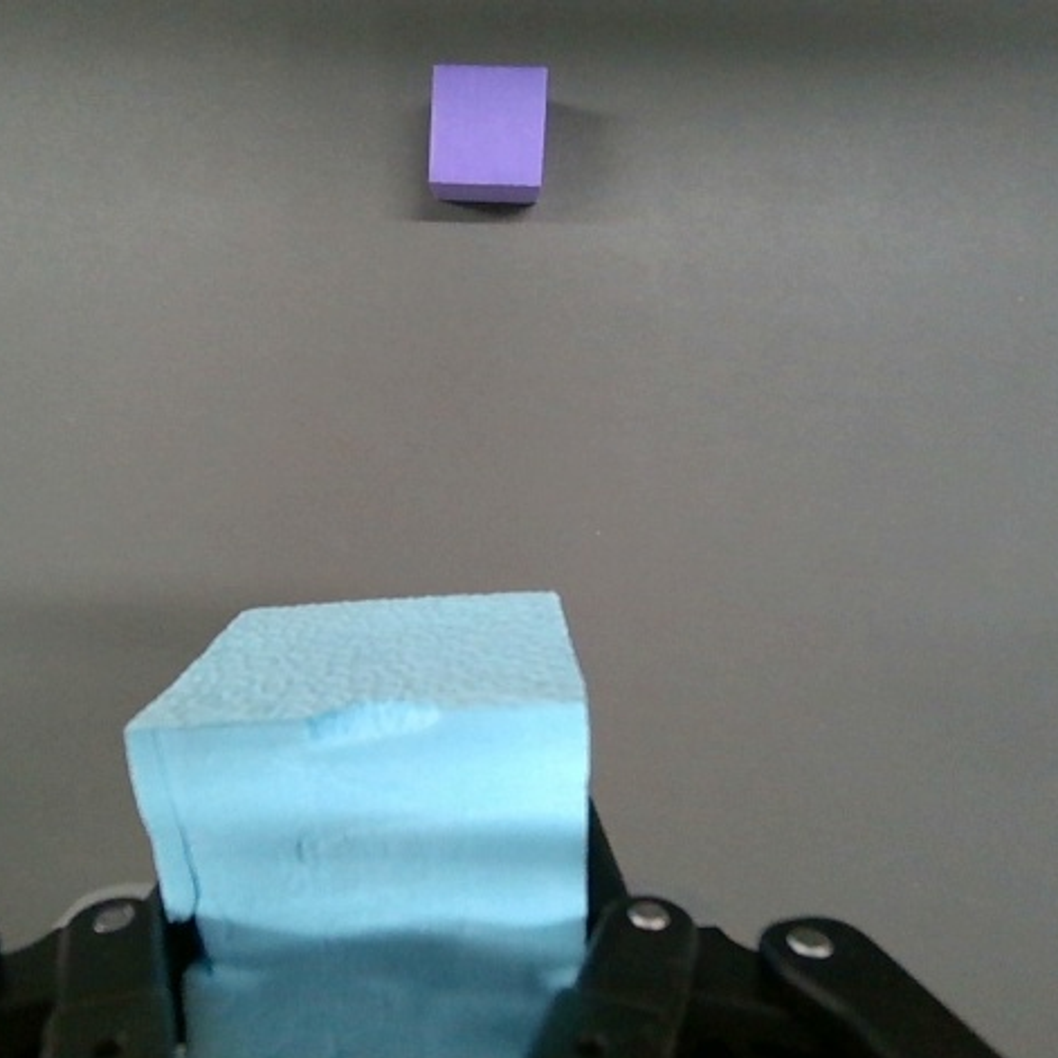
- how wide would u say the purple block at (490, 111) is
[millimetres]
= 61
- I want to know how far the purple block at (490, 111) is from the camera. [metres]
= 0.473
